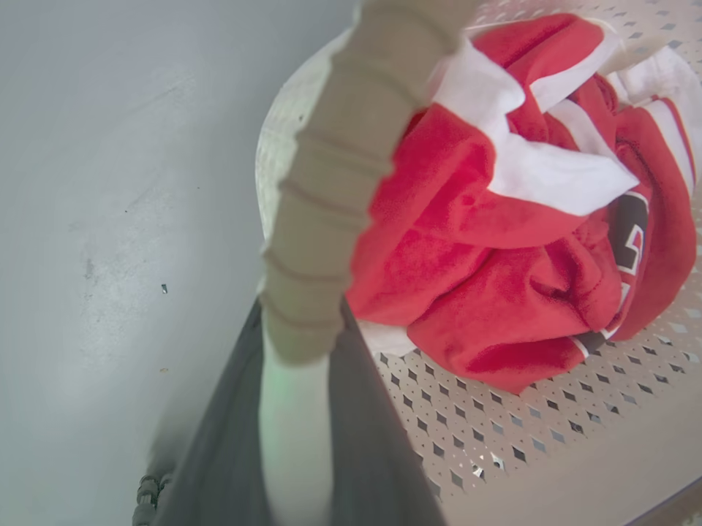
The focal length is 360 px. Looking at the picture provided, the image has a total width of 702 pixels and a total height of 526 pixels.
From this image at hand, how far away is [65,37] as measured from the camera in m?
0.264

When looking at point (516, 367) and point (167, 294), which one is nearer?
point (516, 367)

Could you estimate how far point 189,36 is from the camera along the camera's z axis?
0.296 metres

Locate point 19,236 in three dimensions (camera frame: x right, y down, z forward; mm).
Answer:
(-301, -24, 289)

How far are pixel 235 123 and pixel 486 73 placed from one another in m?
0.252

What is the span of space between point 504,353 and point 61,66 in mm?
405

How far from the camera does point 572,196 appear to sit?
6.67 inches

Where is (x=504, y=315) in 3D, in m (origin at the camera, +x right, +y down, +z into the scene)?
(0.080, 0.028, 0.198)

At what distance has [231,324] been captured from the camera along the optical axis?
1.211 ft

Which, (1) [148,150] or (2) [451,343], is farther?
(1) [148,150]

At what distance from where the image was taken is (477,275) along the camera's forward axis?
0.640ft

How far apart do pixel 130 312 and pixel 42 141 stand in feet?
0.570

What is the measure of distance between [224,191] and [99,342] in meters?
0.195

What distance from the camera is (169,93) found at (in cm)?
30.3

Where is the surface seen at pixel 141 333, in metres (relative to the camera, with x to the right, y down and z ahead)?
(-0.209, 0.071, 0.340)

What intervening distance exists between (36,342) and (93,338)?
51 mm

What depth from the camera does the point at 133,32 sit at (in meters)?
0.281

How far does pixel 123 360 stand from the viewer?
13.49 inches

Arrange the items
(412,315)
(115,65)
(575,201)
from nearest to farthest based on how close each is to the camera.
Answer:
(575,201) → (412,315) → (115,65)

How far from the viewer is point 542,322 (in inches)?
7.89

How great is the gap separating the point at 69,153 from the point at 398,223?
0.316m

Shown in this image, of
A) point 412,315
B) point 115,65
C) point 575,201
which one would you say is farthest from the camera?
point 115,65
